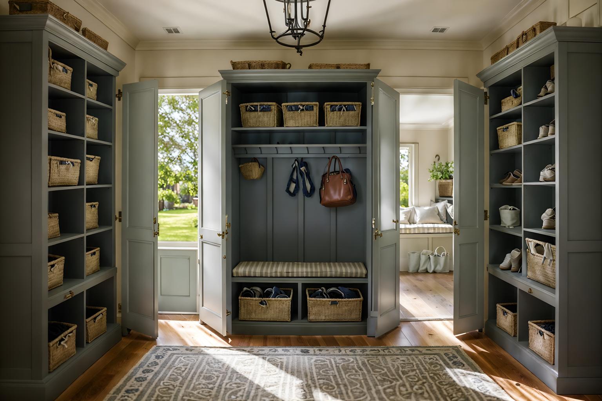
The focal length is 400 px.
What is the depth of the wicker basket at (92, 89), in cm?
326.2
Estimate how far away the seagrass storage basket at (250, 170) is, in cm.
396.1
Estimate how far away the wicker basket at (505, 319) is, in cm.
344.1
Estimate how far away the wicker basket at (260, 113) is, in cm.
377.1
